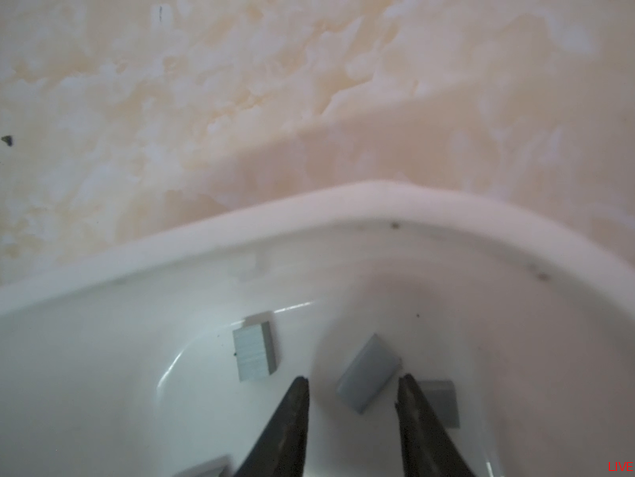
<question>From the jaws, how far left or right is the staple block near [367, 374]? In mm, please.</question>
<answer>Right by 7 mm.</answer>
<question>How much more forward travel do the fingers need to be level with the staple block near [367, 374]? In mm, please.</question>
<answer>5 mm.</answer>
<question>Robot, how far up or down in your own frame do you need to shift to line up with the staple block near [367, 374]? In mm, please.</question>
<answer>Up by 2 mm.</answer>
